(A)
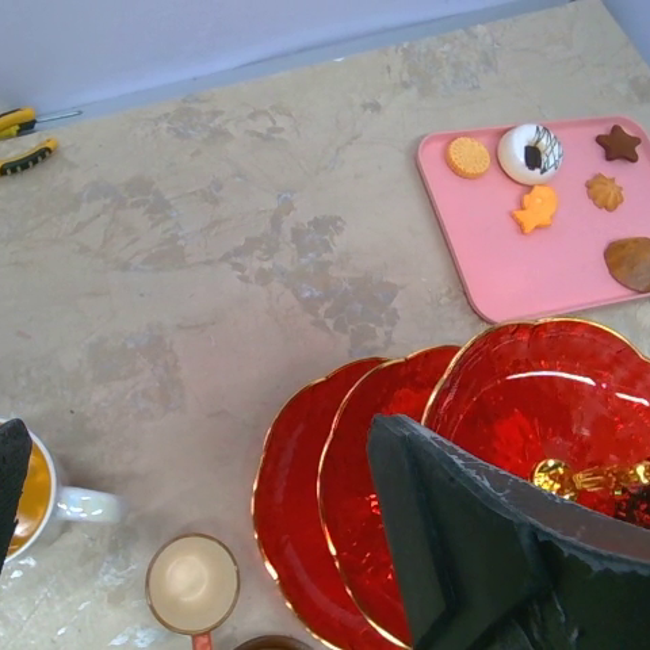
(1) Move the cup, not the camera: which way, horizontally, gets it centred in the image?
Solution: right
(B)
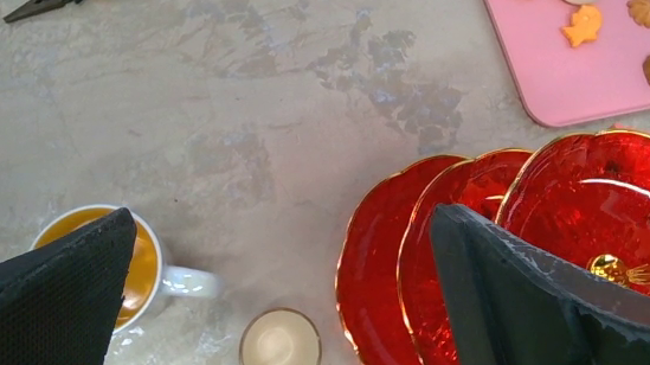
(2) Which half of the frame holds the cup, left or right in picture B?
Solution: left
